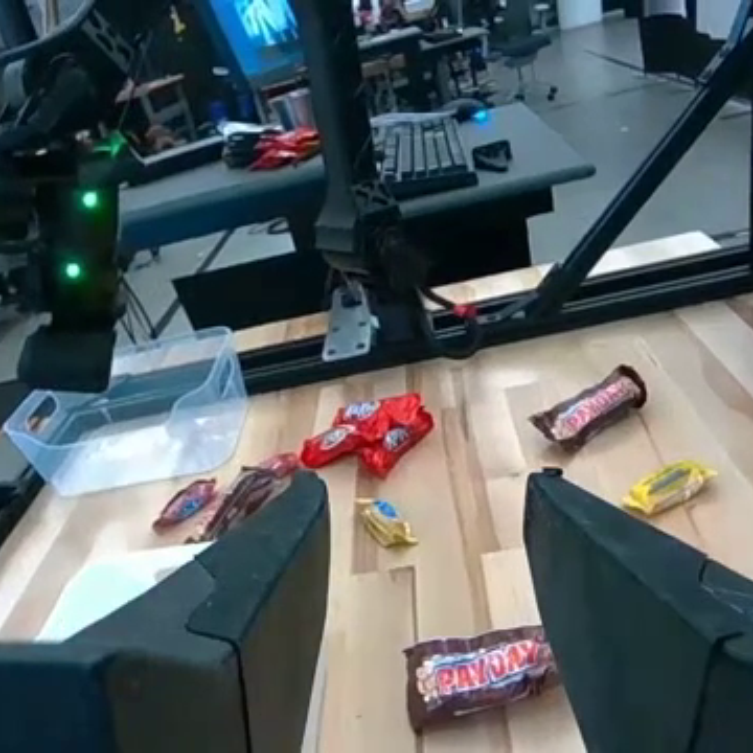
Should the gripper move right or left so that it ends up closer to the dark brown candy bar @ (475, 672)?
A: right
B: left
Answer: A: right
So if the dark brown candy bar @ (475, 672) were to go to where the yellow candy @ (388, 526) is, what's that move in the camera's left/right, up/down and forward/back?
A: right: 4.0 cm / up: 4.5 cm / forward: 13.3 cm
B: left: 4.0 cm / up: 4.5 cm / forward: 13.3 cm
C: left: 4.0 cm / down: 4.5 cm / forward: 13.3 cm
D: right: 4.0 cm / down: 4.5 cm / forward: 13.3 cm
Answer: B: left: 4.0 cm / up: 4.5 cm / forward: 13.3 cm
